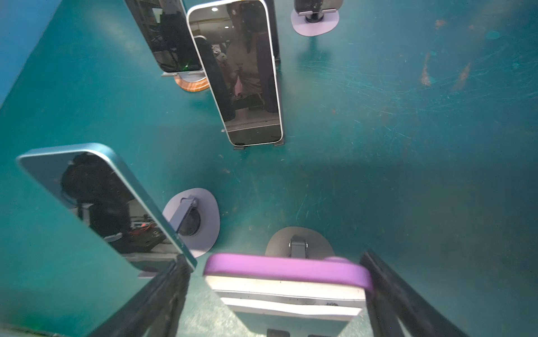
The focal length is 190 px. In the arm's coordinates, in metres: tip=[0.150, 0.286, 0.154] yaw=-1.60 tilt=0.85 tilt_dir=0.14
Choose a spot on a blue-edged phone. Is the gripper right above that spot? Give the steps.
Blue-edged phone: at (85, 174)
Where the gripper would land: (268, 263)
Error right in the picture ≈ -0.119 m
Error up in the picture ≈ 0.046 m
Picture right, in the arm's axes = (cos(yaw), sin(yaw)) = (cos(-1.60), sin(-1.60)) = (-0.029, -1.000)
Picture up, in the arm's axes = (-sin(yaw), cos(yaw)) = (1.000, -0.029)
Move = error right × picture right + error up × picture up = -0.119 × (-0.029, -1.000) + 0.046 × (1.000, -0.029) = (0.049, 0.118) m
New position = tip + move = (0.150, 0.286) + (0.049, 0.118) = (0.199, 0.404) m
Distance to move = √(0.049² + 0.118²) = 0.128 m
Lined up (within 0.02 m)? 0.128 ≥ 0.02, so no
